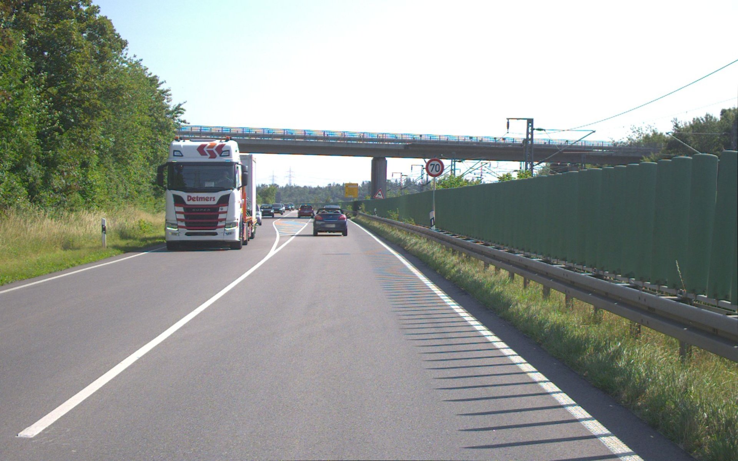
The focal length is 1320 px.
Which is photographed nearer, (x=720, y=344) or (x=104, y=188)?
(x=720, y=344)

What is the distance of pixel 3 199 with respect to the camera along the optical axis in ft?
130

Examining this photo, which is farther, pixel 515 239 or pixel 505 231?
pixel 505 231

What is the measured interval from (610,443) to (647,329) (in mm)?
5301

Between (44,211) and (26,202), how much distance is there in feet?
4.99

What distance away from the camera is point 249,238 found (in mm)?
44846

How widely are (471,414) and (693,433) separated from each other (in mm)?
1712

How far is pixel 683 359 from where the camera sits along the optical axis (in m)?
12.2

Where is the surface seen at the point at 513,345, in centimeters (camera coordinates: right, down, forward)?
(158, 128, 1416)

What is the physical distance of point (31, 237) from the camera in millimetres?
38621

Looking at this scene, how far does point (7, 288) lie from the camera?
23262mm

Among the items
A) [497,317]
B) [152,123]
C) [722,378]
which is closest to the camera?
[722,378]

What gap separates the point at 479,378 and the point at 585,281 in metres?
3.90

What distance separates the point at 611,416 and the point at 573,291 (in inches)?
256

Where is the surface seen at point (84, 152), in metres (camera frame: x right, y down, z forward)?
(-10.20, -2.63, 47.64)

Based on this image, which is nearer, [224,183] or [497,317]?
[497,317]

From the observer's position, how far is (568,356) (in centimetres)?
1318

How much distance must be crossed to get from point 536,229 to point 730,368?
1067 cm

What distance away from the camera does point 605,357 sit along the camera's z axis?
39.7 ft

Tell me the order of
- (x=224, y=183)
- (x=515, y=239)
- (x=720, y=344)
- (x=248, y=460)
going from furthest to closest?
(x=224, y=183), (x=515, y=239), (x=720, y=344), (x=248, y=460)

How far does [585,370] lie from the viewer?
12.4 meters

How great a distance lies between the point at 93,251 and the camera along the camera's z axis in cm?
3736

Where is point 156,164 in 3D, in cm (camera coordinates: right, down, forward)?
(-1257, -364, 7870)
